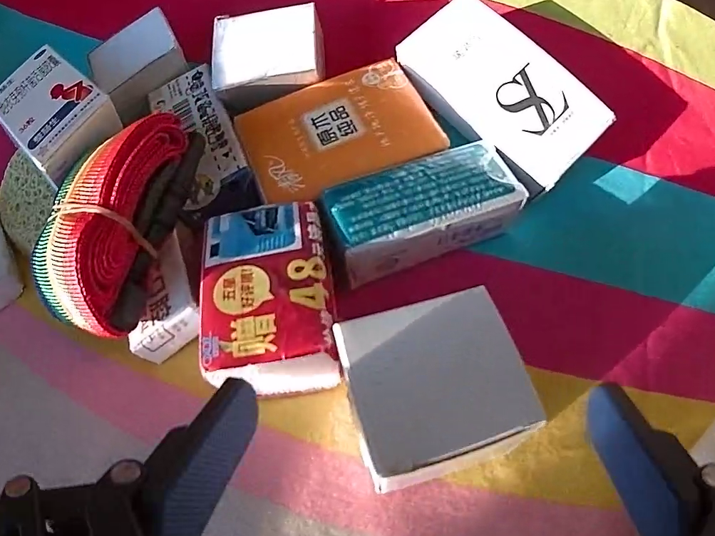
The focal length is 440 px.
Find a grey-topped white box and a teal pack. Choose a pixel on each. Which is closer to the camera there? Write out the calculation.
Grey-topped white box: at (438, 387), depth: about 9.1 cm
Teal pack: at (423, 216), depth: about 13.8 cm
Compare the depths: 9.1 < 13.8
Closer: grey-topped white box
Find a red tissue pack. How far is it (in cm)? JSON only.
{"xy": [266, 316], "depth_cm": 11.0}
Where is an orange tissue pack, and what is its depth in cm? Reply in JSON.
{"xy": [338, 137], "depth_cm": 15.0}
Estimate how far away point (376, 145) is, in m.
0.151
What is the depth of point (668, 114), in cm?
18.3
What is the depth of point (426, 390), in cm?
9.1
